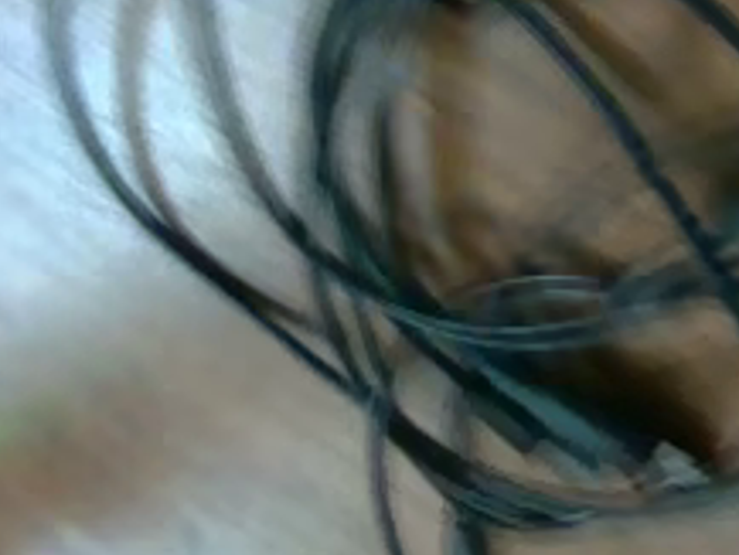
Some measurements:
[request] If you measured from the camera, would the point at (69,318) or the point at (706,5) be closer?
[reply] The point at (706,5).
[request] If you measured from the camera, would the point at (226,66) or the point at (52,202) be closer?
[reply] The point at (226,66).
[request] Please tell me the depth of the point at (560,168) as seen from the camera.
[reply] 8.2 inches.
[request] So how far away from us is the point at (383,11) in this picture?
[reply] 8.6 inches.
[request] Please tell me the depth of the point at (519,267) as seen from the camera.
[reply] 8.7 inches.
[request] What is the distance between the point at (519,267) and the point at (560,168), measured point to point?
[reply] 0.9 inches.
